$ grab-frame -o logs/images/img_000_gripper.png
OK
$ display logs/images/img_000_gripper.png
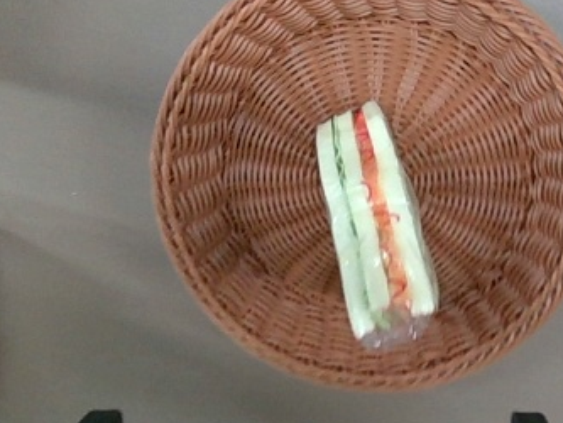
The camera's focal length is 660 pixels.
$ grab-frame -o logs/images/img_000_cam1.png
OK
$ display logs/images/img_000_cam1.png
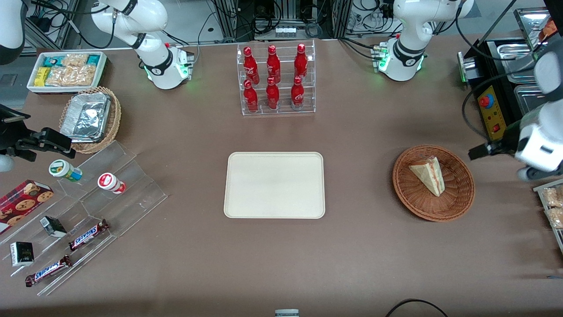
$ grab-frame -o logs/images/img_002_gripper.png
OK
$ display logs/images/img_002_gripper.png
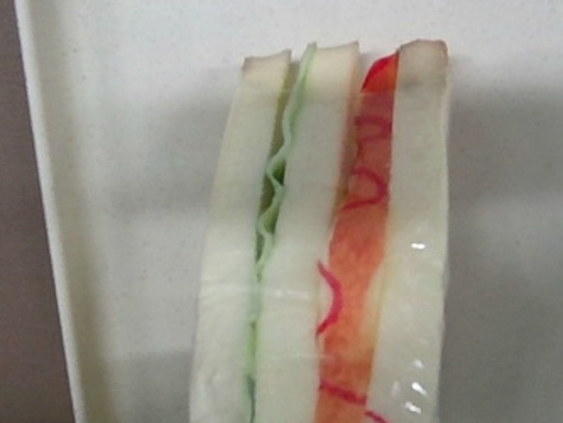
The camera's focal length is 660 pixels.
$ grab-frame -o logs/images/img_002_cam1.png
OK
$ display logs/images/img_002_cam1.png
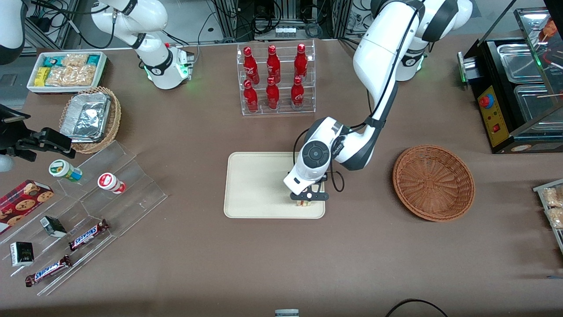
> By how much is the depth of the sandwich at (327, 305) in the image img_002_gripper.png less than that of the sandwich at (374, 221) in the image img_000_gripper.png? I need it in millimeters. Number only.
263
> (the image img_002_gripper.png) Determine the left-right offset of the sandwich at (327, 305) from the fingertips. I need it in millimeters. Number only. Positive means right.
3
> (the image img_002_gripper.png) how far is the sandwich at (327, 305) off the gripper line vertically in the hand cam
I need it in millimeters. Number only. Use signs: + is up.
39
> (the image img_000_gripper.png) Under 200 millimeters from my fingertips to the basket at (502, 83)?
Nope
